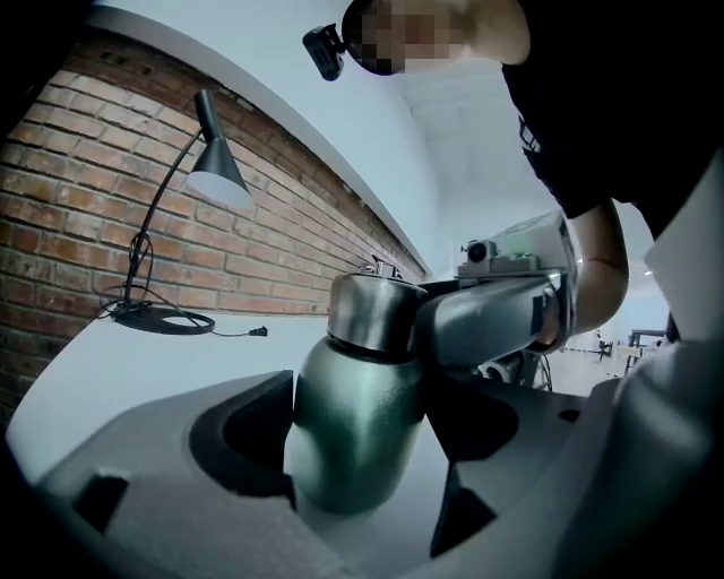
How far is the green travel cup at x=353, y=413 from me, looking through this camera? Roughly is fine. 7 cm
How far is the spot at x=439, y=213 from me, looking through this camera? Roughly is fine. 287 cm
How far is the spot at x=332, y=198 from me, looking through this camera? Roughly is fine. 77 cm
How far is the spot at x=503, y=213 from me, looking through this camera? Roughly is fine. 218 cm
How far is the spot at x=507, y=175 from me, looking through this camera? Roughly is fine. 194 cm
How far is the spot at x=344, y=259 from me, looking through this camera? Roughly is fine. 91 cm
